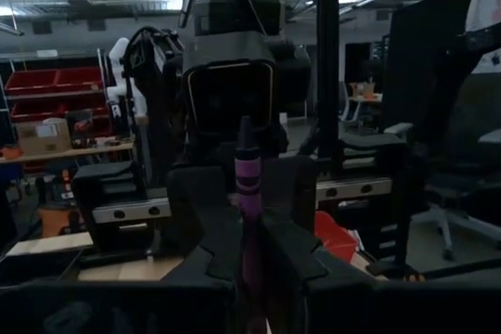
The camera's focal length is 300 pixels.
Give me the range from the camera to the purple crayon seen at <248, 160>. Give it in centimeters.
about 9.7 cm
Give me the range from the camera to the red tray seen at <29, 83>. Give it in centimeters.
about 332.9 cm
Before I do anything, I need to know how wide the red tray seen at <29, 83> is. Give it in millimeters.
about 269 mm
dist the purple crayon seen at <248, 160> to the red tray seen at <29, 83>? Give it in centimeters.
about 404.9 cm
